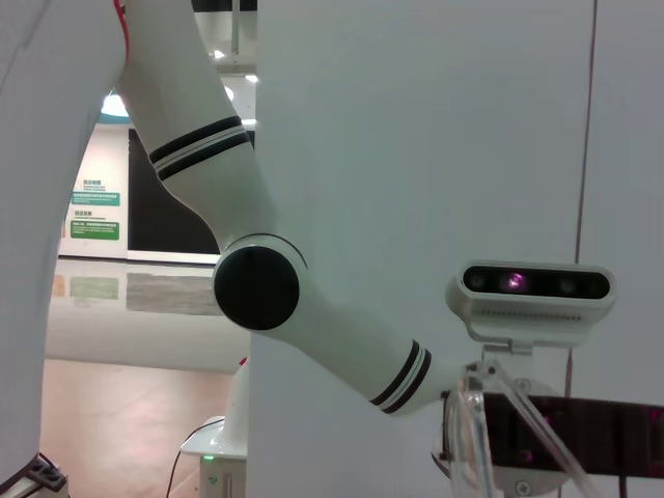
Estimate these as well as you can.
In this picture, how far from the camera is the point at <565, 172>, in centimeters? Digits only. 69.0
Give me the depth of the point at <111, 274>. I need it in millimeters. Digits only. 4364
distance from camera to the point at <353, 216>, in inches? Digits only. 29.0
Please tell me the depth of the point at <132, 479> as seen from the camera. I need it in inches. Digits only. 84.5
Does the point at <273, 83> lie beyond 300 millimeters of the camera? Yes
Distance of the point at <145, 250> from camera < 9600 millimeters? Yes
